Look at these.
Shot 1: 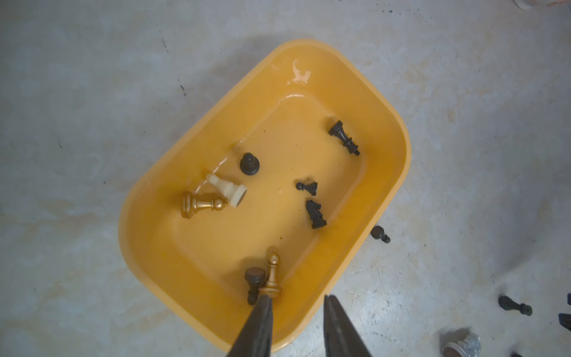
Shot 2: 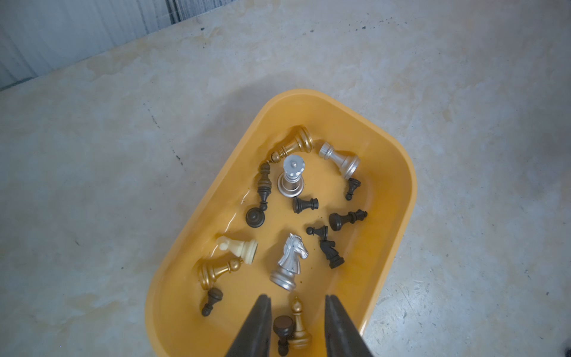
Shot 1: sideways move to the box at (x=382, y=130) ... Right: 0.098m.
